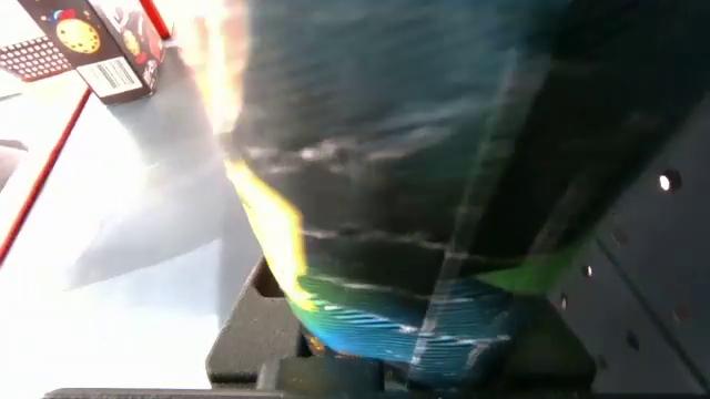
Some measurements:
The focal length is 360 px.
> the point at (155, 217) or the point at (51, 326) nearer to camera
Tell me briefly.
The point at (51, 326) is closer to the camera.
> How far is the point at (51, 326) away from the point at (53, 226)? Tell me briefly.
My estimate is 7 centimeters.
> I'd like to know the distance between the point at (121, 276) and the point at (196, 366). Tell me briefly.
The distance is about 8 centimeters.
> Tell me the distance from the viewpoint to the point at (53, 226). Tell me briefly.
The camera is 24 centimeters from the point at (53, 226).
> Compute the depth of the point at (124, 330) in camera coordinates. Tell me briefly.
The camera is 20 centimeters from the point at (124, 330).
> The point at (121, 276) is how far from the camera? Tell me briefly.
22 centimeters.
